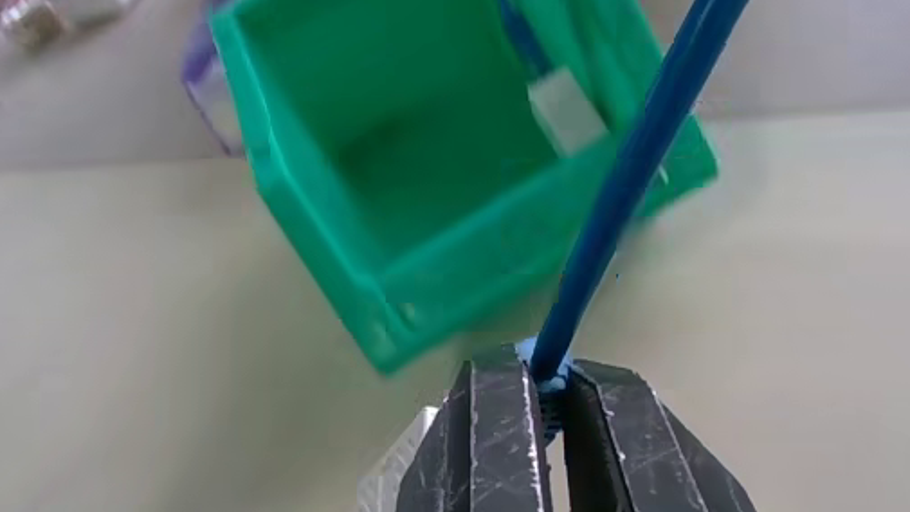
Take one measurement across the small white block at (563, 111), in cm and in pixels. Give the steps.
Physical size ~ 1.8 cm
Edge pixels: (541, 127), (586, 97)
Size in the image = sqrt((586 - 541)**2 + (127 - 97)**2) = 54 px
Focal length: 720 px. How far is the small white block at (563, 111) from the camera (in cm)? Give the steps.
Distance from the camera = focal length * physical size / size in the image = 720 * 1.8 / 54 = 24.0 cm
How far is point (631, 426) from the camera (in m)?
0.075
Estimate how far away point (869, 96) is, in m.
0.239
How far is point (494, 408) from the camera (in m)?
0.076
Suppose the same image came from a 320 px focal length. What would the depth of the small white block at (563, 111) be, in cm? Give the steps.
Distance from the camera = focal length * physical size / size in the image = 320 * 1.8 / 54 = 10.7 cm
